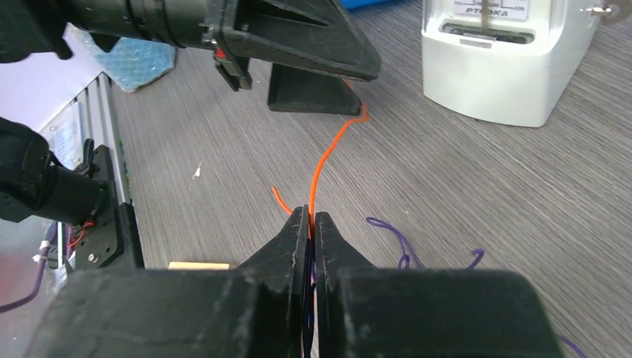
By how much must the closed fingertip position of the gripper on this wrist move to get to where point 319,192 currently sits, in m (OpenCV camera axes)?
(0.004, -0.006, 0.132)

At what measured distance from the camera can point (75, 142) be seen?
0.528m

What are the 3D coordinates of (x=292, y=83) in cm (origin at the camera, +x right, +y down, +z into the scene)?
(-2.1, -8.0, 26.6)

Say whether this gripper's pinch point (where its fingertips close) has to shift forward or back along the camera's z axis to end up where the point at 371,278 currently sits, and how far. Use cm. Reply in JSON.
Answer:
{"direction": "back", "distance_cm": 11.6}

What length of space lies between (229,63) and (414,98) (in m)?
0.162

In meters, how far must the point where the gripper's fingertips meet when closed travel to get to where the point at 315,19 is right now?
0.101

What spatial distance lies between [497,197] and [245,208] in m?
0.215

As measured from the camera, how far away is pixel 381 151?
10.66 inches

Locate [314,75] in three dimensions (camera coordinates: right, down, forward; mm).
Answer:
(-2, -86, 267)

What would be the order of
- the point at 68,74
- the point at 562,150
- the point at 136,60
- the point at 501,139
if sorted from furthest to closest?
the point at 68,74, the point at 136,60, the point at 501,139, the point at 562,150

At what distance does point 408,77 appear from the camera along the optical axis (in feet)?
0.943

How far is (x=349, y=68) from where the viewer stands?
16.9 cm

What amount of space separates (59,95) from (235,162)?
1.607 ft

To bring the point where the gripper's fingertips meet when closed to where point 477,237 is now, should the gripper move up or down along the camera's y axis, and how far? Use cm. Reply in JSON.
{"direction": "down", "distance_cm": 2.1}

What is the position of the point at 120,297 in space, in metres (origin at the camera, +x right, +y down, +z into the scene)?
(-0.020, 0.012, 0.033)

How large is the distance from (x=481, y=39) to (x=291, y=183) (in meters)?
0.185

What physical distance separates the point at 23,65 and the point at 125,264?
445 mm

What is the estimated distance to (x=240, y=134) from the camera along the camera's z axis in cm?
35.8

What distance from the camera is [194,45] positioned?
0.216 metres

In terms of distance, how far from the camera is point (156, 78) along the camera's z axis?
0.492 metres

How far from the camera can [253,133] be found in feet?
1.147

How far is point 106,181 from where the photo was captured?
1.398 ft

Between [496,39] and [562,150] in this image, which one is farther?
[562,150]

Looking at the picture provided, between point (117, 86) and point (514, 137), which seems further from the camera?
point (117, 86)

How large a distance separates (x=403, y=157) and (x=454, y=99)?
2.26 inches

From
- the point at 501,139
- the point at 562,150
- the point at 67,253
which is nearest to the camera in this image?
the point at 562,150
